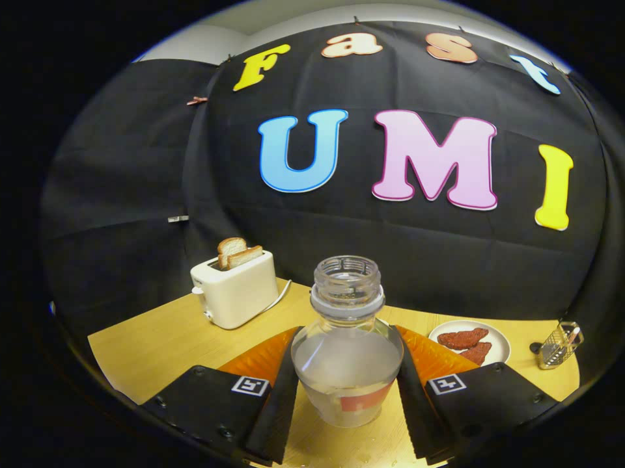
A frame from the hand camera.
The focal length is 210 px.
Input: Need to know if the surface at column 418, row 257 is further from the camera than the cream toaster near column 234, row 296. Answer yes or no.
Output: Yes
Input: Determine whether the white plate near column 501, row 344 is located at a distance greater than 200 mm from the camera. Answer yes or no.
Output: Yes
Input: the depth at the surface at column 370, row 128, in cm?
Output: About 52 cm
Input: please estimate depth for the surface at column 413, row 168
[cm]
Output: About 49 cm
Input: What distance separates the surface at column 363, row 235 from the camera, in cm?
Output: About 59 cm
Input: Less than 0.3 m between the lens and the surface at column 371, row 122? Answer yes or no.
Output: No
